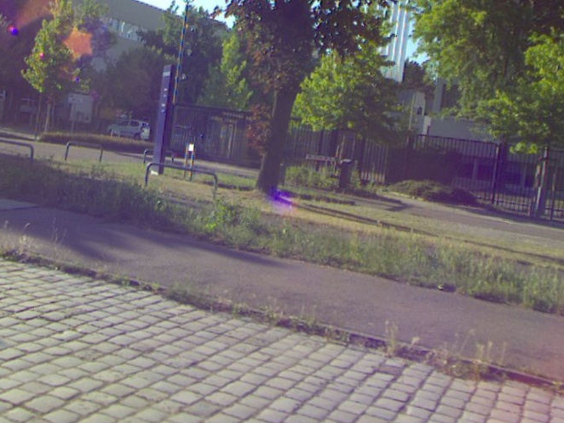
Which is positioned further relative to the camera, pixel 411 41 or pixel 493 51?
pixel 411 41

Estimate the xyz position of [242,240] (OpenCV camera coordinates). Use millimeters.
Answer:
(-484, 321, 9879)

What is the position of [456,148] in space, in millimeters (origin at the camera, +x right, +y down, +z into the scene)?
(8829, -3230, 45555)

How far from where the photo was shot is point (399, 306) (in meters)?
7.83

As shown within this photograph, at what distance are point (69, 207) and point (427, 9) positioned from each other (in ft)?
116

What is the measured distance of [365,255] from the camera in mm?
10052

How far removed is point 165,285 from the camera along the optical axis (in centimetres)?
736

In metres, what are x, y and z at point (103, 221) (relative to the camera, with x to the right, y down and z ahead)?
(-2.21, 0.13, 10.22)

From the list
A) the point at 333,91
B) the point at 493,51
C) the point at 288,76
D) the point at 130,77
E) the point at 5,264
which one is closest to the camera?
the point at 5,264

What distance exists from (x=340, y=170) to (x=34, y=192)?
73.0 feet

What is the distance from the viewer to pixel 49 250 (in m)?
7.85

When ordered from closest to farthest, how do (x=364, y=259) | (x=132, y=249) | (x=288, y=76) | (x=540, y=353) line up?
(x=540, y=353) < (x=132, y=249) < (x=364, y=259) < (x=288, y=76)

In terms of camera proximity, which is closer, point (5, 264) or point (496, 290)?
point (5, 264)

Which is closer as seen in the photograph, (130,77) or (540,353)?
(540,353)

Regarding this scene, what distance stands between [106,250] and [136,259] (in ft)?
1.44

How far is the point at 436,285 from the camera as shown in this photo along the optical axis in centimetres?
903

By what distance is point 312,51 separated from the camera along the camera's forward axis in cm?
1794

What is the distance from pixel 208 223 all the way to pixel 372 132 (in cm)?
2254

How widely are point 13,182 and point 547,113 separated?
72.6 feet

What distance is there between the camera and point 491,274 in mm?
10202

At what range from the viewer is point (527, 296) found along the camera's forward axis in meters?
8.93

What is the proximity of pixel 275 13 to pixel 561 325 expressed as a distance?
9.88 m

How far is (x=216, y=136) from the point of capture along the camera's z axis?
4506 cm
